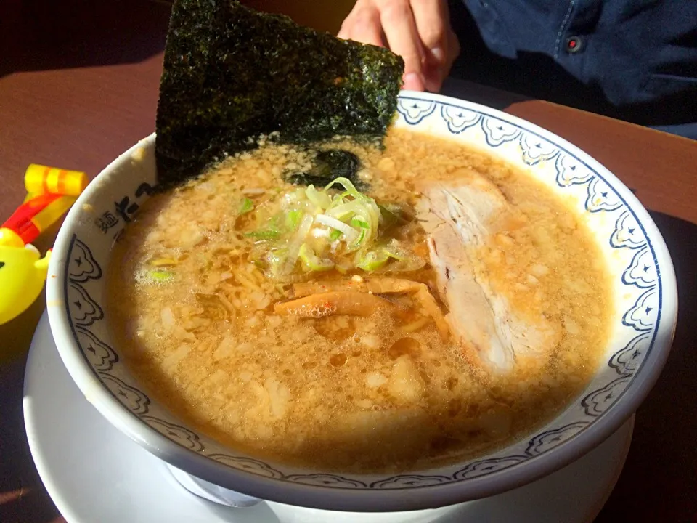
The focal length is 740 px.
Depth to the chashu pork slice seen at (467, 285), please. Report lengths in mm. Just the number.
283
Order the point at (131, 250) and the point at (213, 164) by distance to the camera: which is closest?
point at (131, 250)
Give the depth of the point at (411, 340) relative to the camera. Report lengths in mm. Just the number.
264
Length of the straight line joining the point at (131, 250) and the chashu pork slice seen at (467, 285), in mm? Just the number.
131
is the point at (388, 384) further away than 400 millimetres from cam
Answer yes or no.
No
